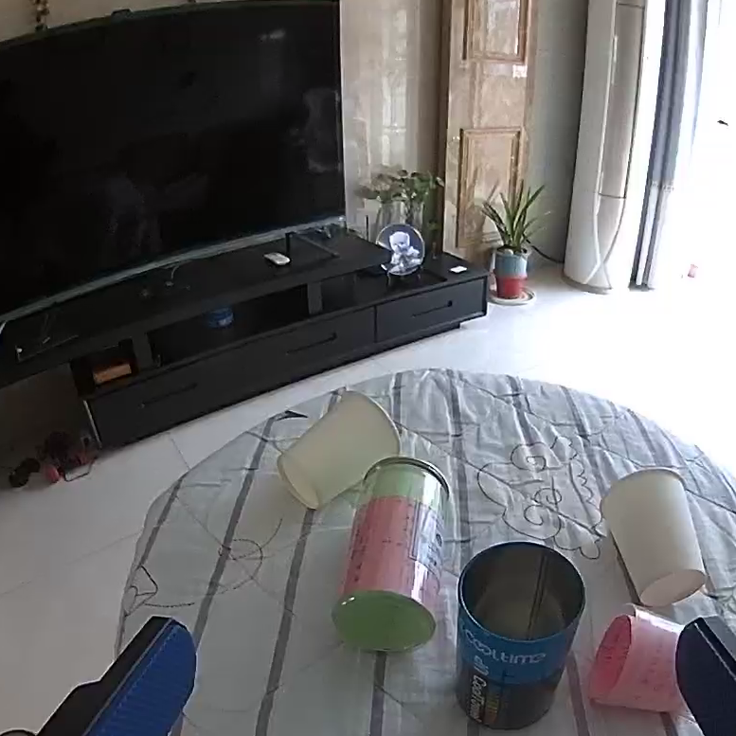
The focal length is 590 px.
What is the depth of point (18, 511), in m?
1.421
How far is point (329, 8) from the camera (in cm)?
146.8
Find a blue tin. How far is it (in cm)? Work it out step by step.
Location: (520, 592)
Edge pixels: (458, 633), (574, 637)
Size in pixels = √((574 − 458)² + (637 − 633)²) = 116 px
Actual size ≈ 5.8 cm
Depth = focal length × actual size / size in pixels = 590 × 5.8 / 116 = 29.5 cm
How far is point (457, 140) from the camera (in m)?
2.174
